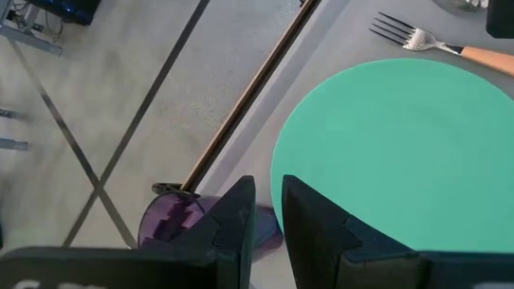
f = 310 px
- In the gripper's own coordinates, how far up or down is the fork near (412, 38) from its approach axis? (Unit: metres) Roughly is fine.
- up: 0.04 metres
- Guess how far the fork near (412, 38) is from the lens. (Unit: metres) Roughly is fine.
- 0.33 metres
- How far sideways must you move the gripper to be aligned with the fork near (412, 38)? (Unit: metres) Roughly is fine.
- right: 0.18 metres
